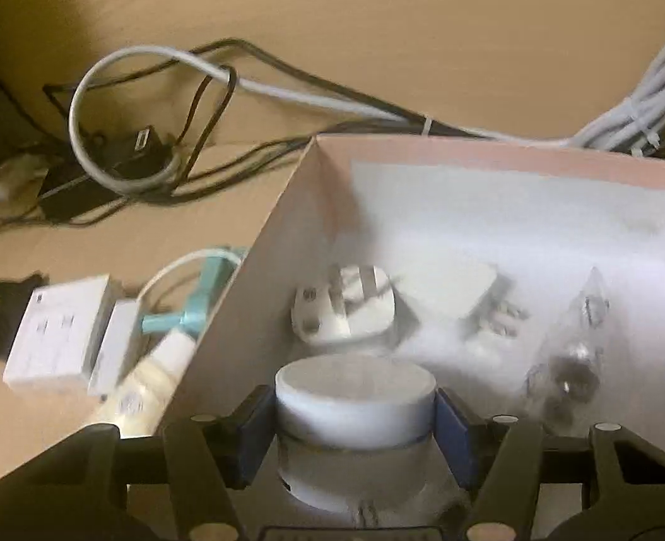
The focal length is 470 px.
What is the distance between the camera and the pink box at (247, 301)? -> That's 18.4 cm.
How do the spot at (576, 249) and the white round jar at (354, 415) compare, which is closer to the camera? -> The white round jar at (354, 415) is nearer the lens.
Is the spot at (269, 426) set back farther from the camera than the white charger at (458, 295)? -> no
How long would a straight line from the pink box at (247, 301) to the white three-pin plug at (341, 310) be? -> approx 4.7 cm
